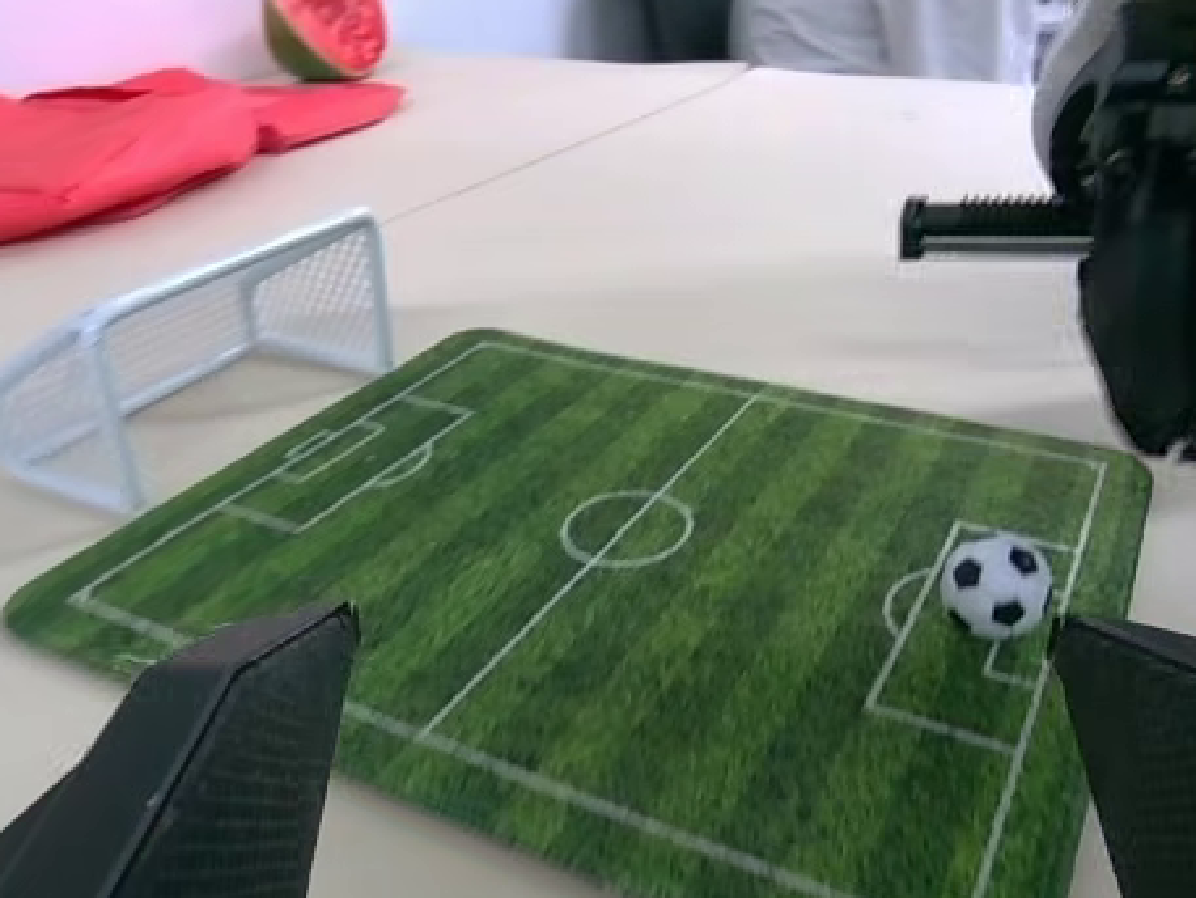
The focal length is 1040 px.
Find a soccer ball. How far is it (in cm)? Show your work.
Position in the image: (998, 585)
Endpoints: (940, 586), (1050, 586)
Apparent size = 1050 - 940 = 110 px
Physical size ≈ 2.1 cm
Distance from the camera = focal length · physical size / apparent size = 1040 · 2.1 / 110 = 19.9 cm
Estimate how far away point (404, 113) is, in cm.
72.0
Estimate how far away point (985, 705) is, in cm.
19.5
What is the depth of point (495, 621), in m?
0.23
